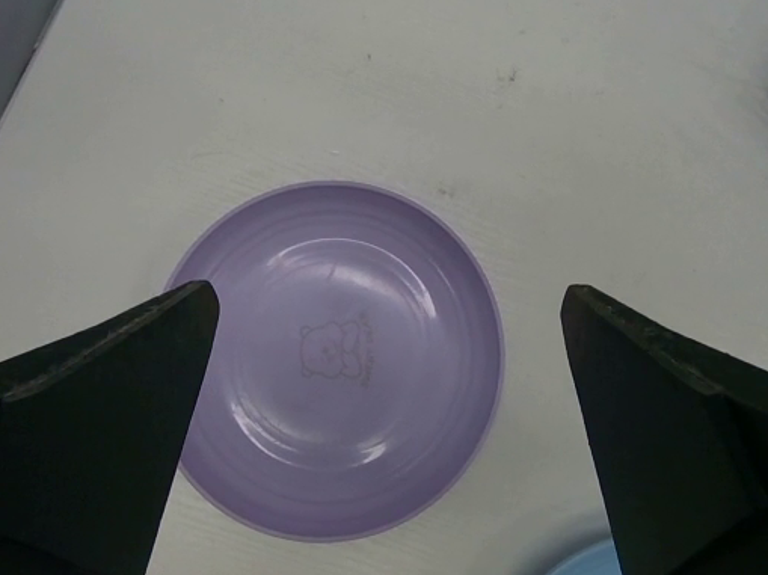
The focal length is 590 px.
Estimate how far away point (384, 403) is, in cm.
34.5
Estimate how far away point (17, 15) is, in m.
0.39
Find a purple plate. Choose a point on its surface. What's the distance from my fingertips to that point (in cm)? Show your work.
Where the fingertips would meet: pixel (389, 294), depth: about 14.9 cm
Purple plate: pixel (349, 394), depth: about 34.5 cm
Forward = object depth - fingertip depth = 34.5 - 14.9 = 19.6 cm
Right of the fingertips: about -3.1 cm
Down from the fingertips: about 8.1 cm
Total distance = sqrt(forward^2 + right^2 + down^2) = sqrt(19.6^2 + (-3.1)^2 + 8.1^2) = 21.4 cm
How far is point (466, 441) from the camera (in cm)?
33.6
